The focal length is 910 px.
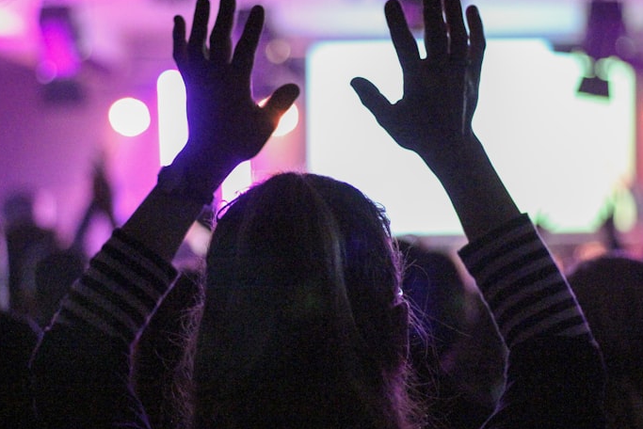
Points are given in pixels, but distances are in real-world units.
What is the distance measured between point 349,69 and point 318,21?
3.19 ft

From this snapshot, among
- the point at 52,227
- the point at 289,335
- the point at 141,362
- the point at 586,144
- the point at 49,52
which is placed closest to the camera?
the point at 289,335

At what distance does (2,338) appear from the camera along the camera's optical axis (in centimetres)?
129

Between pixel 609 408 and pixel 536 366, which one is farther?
pixel 609 408

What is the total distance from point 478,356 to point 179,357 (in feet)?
2.99

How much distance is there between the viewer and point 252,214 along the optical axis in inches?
32.2

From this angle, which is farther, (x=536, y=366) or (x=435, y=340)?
(x=435, y=340)

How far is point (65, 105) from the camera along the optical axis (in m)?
7.80

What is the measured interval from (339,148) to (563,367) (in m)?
7.79

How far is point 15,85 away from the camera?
31.8ft

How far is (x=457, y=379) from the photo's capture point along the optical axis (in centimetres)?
158

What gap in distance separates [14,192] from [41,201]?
1794 millimetres

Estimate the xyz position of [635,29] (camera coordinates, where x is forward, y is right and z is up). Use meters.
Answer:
(9.80, 3.35, 1.97)

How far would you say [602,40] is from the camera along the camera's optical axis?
6.30 meters

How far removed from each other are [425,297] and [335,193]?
3.33 feet

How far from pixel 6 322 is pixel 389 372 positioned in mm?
723

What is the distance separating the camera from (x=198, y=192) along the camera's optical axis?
92 centimetres

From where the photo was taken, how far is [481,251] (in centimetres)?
82

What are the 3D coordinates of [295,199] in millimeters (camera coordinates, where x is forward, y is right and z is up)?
(812, -24, 13)

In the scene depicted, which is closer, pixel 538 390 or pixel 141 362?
pixel 538 390

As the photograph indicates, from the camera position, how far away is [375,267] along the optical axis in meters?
0.81

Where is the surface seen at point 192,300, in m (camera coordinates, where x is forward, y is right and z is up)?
(1.40, -0.20, -0.13)

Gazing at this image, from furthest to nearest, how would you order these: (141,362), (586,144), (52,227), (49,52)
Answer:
(586,144) > (49,52) > (52,227) > (141,362)
